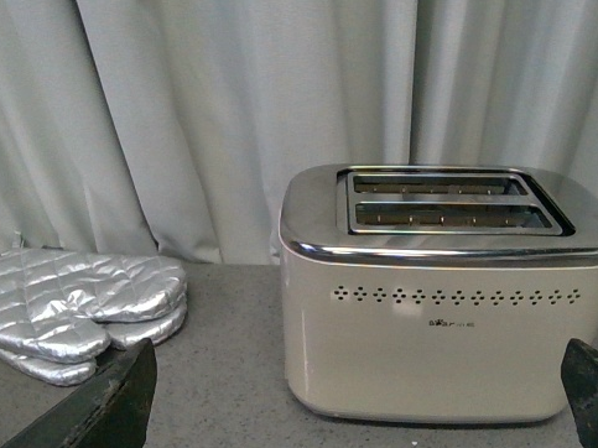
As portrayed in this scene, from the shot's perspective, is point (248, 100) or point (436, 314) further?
point (248, 100)

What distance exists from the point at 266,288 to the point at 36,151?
1.029ft

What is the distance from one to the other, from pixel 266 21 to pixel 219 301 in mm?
303

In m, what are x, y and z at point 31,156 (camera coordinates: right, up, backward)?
(-0.314, 0.079, -0.585)

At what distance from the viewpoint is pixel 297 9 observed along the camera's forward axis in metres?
0.471

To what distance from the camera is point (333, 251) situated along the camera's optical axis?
32.8 cm

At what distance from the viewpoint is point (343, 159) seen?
0.555 meters

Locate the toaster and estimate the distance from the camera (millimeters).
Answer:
[451, 311], 338 millimeters

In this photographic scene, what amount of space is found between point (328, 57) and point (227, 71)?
4.53 inches

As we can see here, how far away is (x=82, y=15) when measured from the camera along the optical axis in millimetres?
480

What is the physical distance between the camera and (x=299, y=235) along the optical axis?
34.4 cm

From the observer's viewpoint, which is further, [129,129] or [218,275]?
[218,275]

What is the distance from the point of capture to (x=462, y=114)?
55.0cm

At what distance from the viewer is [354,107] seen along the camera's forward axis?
545mm

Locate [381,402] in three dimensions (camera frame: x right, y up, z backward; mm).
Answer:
(67, -144, -390)

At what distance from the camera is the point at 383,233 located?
0.340 meters

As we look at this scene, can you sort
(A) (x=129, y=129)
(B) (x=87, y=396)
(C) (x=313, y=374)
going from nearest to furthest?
1. (B) (x=87, y=396)
2. (C) (x=313, y=374)
3. (A) (x=129, y=129)

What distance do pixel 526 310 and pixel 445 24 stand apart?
30.3 centimetres
